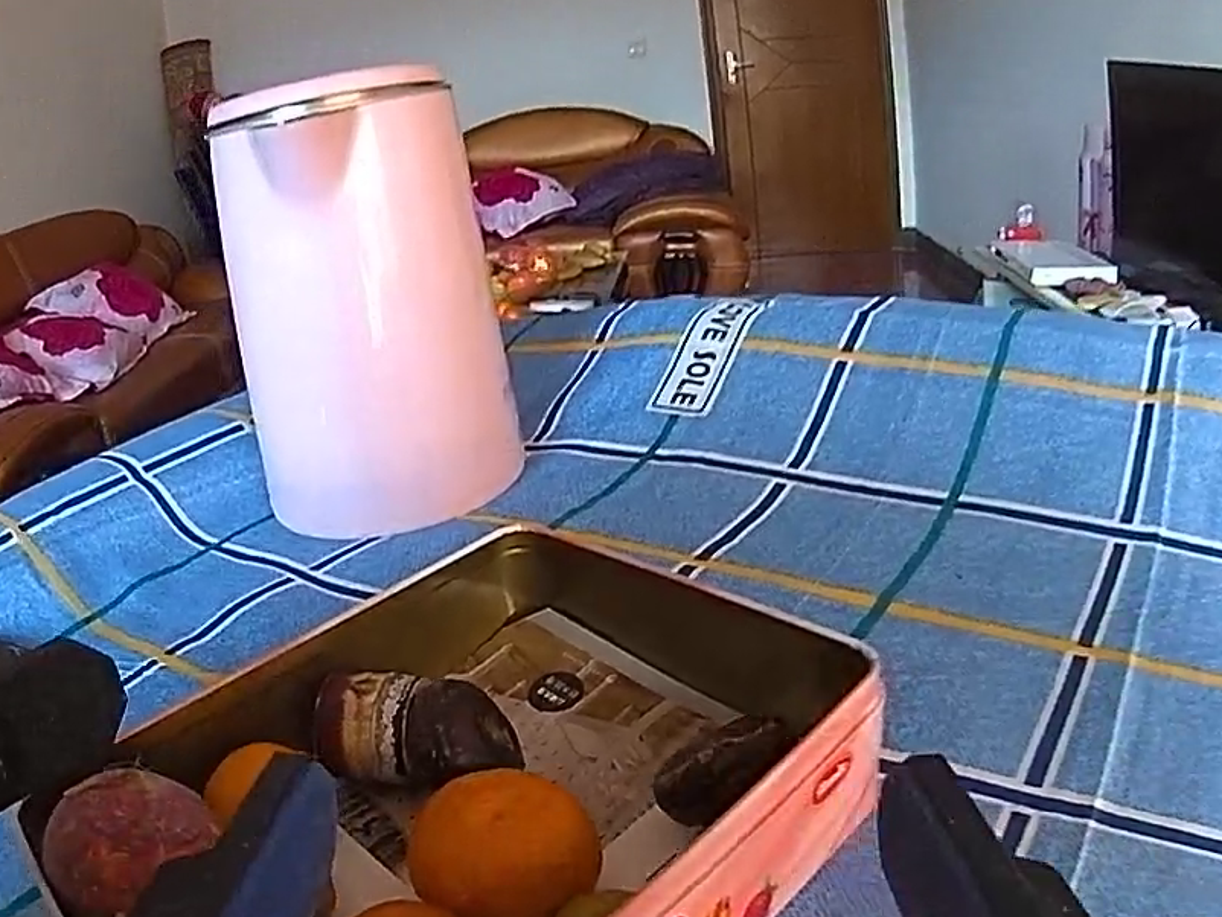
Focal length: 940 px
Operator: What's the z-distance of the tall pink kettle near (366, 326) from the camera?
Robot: approximately 40.5 centimeters
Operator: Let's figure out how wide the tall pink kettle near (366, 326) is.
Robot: approximately 12.2 centimeters
